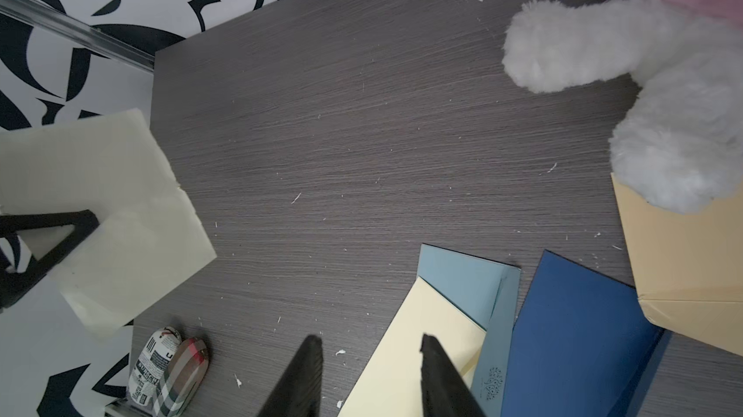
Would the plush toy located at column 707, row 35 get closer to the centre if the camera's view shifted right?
yes

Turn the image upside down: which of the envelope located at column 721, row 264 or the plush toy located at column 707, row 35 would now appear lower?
the plush toy

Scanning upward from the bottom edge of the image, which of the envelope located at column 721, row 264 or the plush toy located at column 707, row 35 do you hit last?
the plush toy

